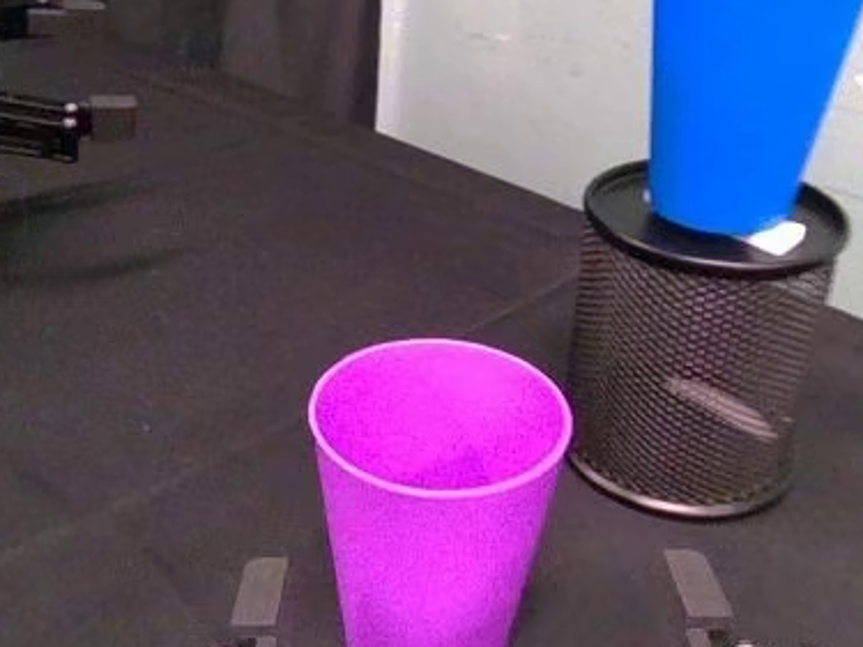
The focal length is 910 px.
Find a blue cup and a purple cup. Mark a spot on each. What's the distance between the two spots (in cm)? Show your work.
Blue cup: pixel (755, 10), depth ≈ 23.8 cm
Purple cup: pixel (443, 436), depth ≈ 25.4 cm
Gap in the image plane ≈ 14.1 cm
Depth gap = 25.4 - 23.8 = 1.6 cm
Total distance = √(gap in the image plane² + depth gap²) = √(14.1² + 1.6²) = 14.2 cm
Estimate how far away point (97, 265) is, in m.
0.46
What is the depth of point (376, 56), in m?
0.99
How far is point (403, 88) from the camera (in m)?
1.05
